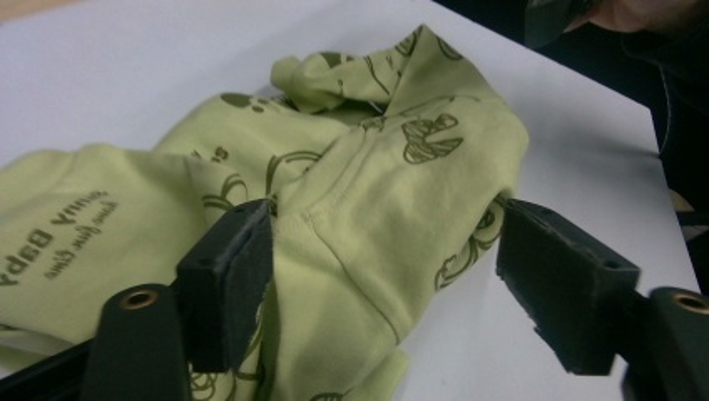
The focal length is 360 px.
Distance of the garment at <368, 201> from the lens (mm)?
159 millimeters
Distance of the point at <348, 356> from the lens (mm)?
129 millimeters
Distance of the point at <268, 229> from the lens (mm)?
94 millimeters
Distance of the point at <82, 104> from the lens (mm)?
207 millimeters
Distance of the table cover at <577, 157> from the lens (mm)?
338 millimeters
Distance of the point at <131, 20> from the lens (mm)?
267 millimeters
